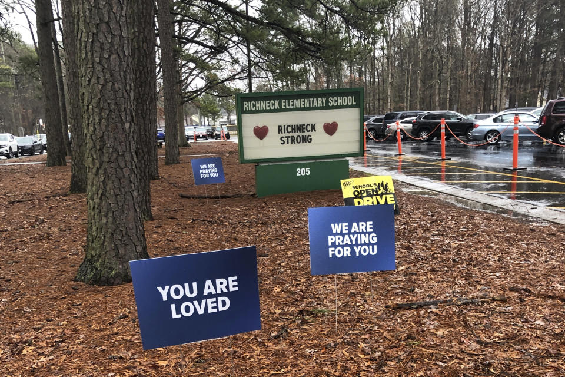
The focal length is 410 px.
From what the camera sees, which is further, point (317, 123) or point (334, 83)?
point (334, 83)

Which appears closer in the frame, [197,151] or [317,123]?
[317,123]

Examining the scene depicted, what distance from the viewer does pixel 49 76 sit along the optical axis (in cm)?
1432

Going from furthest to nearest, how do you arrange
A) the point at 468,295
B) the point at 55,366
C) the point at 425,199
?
the point at 425,199, the point at 468,295, the point at 55,366

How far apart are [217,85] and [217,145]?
722cm

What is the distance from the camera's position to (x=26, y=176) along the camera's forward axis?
45.9 ft

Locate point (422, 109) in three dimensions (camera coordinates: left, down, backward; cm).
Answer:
(-1789, -1013, -5219)

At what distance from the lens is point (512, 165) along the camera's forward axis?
12.2 meters

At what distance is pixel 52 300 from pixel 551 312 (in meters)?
4.41

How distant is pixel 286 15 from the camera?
13.9m

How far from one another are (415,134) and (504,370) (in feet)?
81.6

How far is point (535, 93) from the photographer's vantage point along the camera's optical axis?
150ft

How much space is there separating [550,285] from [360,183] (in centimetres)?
217

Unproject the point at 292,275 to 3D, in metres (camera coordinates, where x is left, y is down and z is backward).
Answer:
(-0.11, 0.96, -4.49)

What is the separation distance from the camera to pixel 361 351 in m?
2.92

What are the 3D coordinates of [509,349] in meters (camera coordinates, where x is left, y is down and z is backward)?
(-1.59, 1.12, -2.85)

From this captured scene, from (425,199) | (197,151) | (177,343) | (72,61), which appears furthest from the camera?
(197,151)

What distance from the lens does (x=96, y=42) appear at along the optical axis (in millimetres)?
3906

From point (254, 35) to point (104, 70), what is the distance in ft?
34.8

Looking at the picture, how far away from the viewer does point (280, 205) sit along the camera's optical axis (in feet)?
26.6

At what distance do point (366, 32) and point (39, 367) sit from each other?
11.7m

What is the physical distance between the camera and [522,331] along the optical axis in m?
3.07

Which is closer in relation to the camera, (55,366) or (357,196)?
(55,366)
